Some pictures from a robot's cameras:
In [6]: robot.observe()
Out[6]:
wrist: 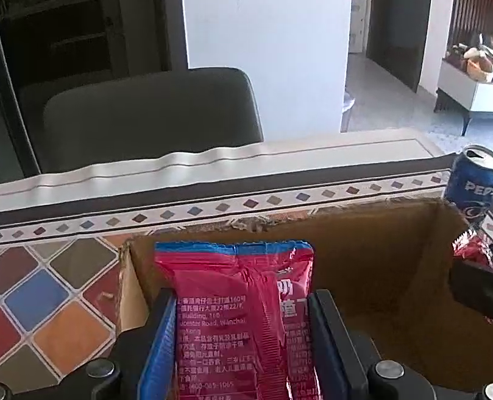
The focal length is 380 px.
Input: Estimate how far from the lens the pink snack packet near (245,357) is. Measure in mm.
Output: I'd say 99 millimeters.
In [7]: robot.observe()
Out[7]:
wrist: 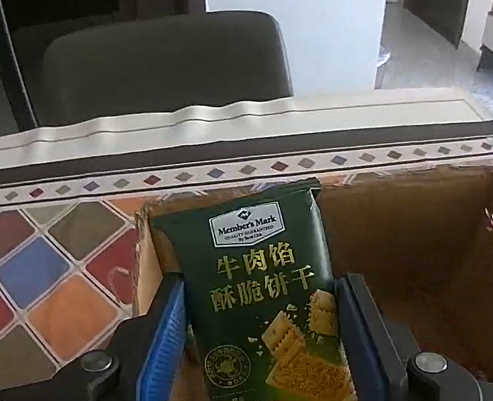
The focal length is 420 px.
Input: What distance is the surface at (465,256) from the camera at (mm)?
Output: Around 283 millimeters.
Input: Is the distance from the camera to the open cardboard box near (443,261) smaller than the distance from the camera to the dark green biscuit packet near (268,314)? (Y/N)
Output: N
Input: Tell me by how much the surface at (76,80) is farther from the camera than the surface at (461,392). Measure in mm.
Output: The gap is 475 millimeters.
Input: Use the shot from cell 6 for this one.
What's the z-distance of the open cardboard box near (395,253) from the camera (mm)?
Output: Looks like 273 millimeters.
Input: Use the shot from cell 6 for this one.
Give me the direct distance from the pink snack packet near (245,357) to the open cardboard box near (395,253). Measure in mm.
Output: The distance is about 209 millimeters.
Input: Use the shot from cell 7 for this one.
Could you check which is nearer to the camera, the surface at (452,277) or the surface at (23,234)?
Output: Going with the surface at (452,277).
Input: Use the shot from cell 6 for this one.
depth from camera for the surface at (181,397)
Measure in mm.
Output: Looks like 92 millimeters.
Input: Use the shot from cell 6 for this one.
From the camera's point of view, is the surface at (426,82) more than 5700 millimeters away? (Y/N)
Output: N
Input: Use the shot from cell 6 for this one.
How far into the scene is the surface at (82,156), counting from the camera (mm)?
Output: About 570 millimeters from the camera.
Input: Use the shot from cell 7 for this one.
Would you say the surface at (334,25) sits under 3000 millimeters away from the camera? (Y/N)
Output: Y
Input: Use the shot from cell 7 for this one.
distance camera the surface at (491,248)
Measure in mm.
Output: 252 millimeters.
